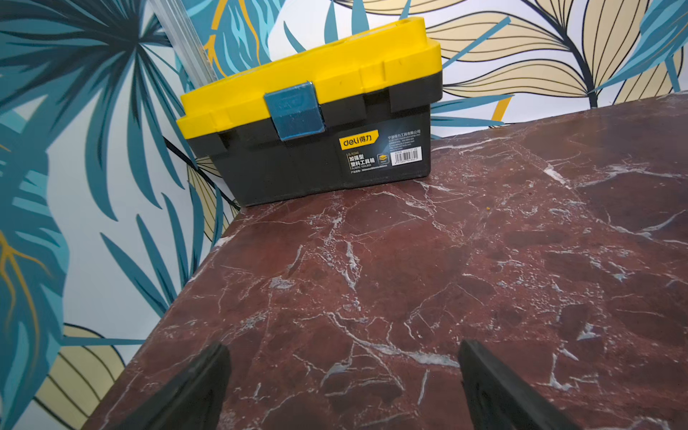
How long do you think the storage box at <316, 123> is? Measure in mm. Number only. 332
